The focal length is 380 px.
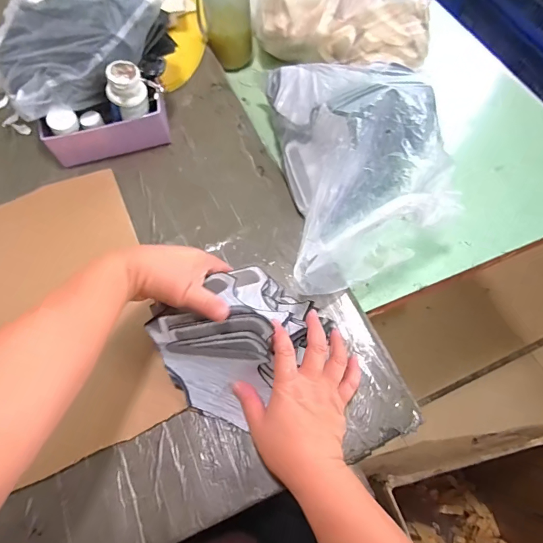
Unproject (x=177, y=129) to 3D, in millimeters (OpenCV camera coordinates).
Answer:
(-145, -216, 581)

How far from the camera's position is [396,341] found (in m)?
1.25

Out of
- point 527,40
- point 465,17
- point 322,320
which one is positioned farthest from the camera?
point 465,17

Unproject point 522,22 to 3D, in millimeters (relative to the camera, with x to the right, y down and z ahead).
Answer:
(811, -804, 1260)

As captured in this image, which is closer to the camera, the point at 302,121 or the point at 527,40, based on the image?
the point at 302,121

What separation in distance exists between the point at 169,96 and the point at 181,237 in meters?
0.26

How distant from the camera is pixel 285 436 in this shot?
344mm

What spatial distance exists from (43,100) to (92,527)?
1.660 feet

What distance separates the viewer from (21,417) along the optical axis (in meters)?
0.26

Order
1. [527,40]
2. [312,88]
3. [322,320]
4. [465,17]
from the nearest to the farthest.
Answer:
[322,320], [312,88], [527,40], [465,17]

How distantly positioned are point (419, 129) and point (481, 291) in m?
0.88

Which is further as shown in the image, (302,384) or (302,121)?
(302,121)

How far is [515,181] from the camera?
58.7 centimetres

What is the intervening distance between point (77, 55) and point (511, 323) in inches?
58.92

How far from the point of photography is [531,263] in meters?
1.36

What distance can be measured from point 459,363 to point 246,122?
38.58 inches

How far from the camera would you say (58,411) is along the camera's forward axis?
0.936ft

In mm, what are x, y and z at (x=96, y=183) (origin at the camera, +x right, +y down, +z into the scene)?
(-251, -126, 542)

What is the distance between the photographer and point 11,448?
254mm

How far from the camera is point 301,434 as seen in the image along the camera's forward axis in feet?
1.12

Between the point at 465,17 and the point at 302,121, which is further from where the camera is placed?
the point at 465,17

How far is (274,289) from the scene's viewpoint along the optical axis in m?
0.44

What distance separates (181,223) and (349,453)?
1.129ft
